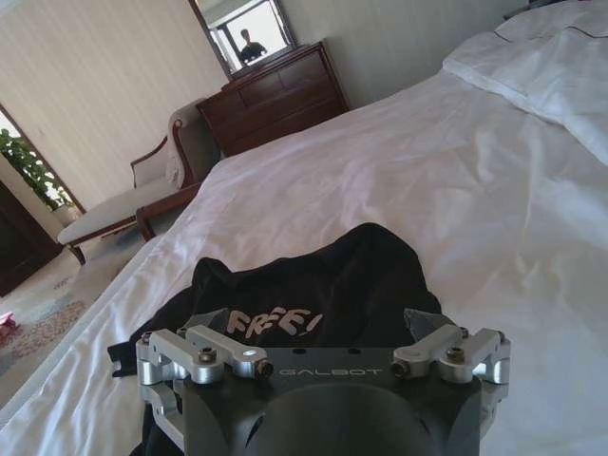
Farther one, the surface at (470, 233) or the surface at (524, 441)? -> The surface at (470, 233), I'd say.
Camera-to-surface at (495, 141) range? [centimetres] -> That's 74cm.
I need to know which of the surface at (564, 334) and the surface at (452, 98) is farther from the camera. -> The surface at (452, 98), by depth.
Need the farther of the surface at (99, 413) and the surface at (123, 145) from the camera. -> The surface at (123, 145).
The surface at (564, 334) and the surface at (524, 441): distance? [centimetres] -> approx 11cm
What distance separates the surface at (495, 141) from the surface at (470, 233)? [centimetres] -> It comes to 30cm.
